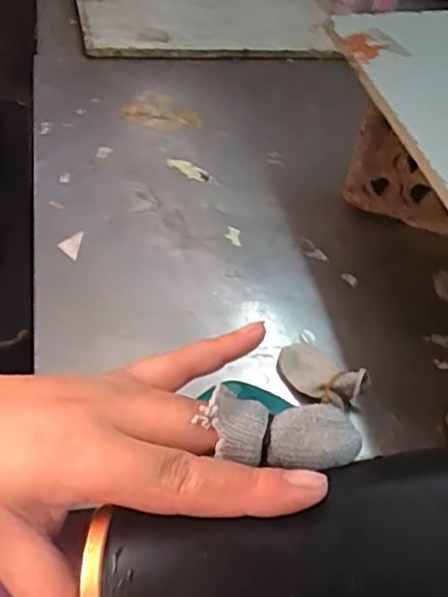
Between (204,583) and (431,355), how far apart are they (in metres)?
0.263

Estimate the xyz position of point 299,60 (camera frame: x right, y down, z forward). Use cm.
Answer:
(8.0, -25.3, 68.3)

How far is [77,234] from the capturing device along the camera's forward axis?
0.474 metres

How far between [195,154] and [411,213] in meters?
0.186

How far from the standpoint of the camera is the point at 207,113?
1.982 ft

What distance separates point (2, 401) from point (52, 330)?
0.150 meters

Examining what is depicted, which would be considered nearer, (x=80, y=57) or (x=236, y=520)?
(x=236, y=520)

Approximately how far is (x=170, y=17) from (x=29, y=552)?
2.015ft

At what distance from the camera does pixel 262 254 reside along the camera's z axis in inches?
19.13

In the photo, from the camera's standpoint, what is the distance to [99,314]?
1.393 ft

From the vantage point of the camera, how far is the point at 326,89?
0.652m

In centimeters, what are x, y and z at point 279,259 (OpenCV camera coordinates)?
(4.1, -3.0, 48.3)

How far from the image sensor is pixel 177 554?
0.228 metres

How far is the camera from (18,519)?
0.239 m

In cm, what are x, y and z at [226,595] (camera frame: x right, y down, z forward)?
(0.1, 10.0, 22.4)

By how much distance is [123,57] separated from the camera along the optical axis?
2.097 ft

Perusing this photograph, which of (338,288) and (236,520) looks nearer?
(236,520)

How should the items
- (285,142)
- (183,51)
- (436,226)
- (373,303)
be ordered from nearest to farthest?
(373,303)
(436,226)
(285,142)
(183,51)

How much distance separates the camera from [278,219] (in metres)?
0.517

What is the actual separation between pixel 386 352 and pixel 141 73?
0.371 m

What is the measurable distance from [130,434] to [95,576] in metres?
0.049

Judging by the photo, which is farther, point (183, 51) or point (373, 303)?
point (183, 51)

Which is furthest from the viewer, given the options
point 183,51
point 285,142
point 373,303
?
point 183,51
